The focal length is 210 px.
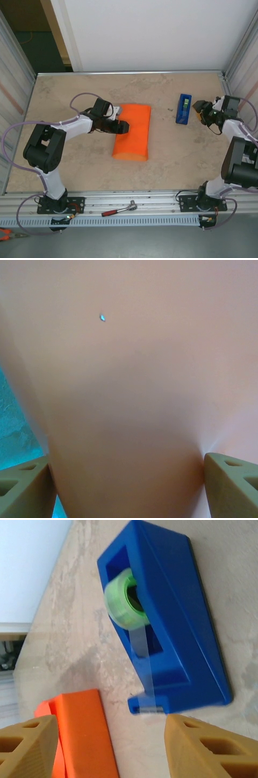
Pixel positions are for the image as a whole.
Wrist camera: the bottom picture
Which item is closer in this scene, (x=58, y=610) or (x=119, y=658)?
(x=119, y=658)

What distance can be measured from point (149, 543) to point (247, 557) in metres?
0.072

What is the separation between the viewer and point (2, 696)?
860 millimetres

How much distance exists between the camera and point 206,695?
158 millimetres

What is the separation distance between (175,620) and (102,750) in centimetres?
22.9

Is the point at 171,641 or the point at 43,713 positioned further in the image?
the point at 43,713

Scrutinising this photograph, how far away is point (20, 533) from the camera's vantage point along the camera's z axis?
425 millimetres

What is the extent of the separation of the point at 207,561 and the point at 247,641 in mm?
74

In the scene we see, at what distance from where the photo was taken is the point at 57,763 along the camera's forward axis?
283 millimetres

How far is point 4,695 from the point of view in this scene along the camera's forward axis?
2.836 ft

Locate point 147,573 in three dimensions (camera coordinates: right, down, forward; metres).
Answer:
(0.013, -0.054, 0.151)

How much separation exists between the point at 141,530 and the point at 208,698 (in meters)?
0.132

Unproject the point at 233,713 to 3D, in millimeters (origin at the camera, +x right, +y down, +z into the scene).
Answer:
(83, 52, 177)

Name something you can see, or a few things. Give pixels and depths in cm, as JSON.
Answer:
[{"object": "paper", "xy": [82, 735], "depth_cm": 28.6}, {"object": "green roll", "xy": [125, 600], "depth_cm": 15.3}]

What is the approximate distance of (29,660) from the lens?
655 millimetres

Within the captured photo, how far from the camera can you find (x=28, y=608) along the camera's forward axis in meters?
0.651

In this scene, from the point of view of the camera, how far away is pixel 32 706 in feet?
2.152

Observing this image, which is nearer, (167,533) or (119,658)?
(167,533)
